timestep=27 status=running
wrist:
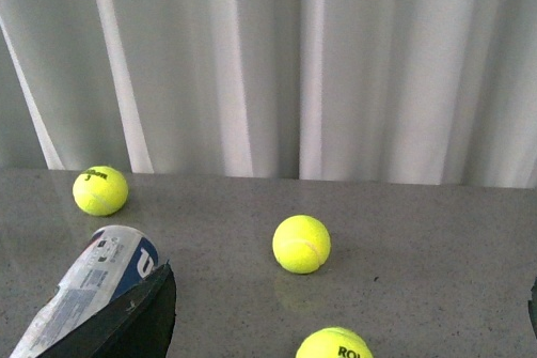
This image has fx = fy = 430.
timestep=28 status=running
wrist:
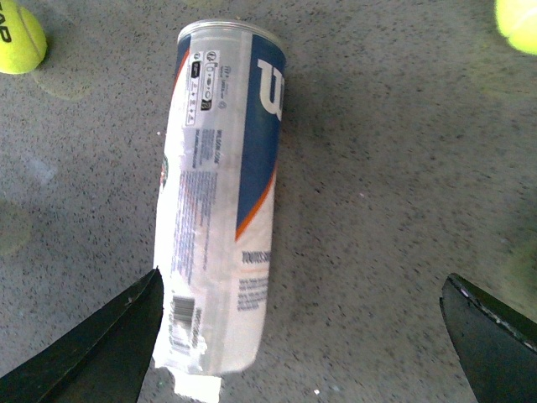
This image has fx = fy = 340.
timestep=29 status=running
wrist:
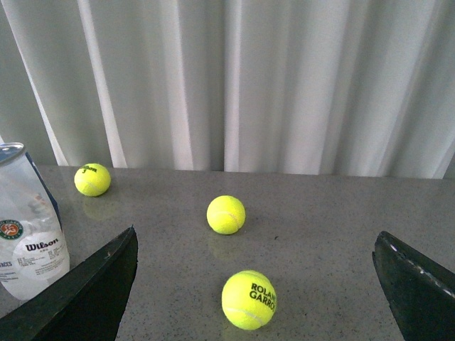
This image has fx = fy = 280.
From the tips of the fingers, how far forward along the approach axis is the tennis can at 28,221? 0.174 m
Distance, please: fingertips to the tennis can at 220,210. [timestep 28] 0.096 m
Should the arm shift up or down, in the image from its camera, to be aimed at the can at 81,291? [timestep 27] Down
